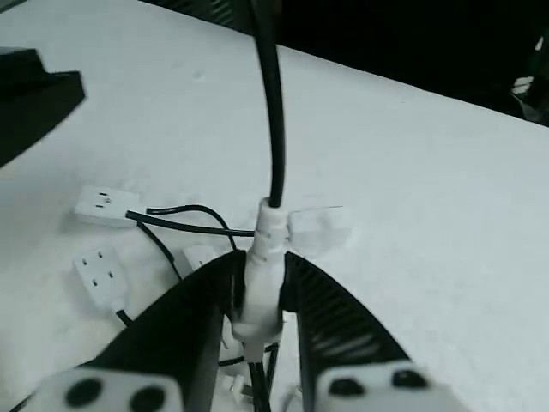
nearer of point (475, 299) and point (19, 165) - Point (475, 299).
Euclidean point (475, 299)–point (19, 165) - 443 mm.
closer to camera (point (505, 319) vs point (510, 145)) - Point (505, 319).
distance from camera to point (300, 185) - 374 mm.
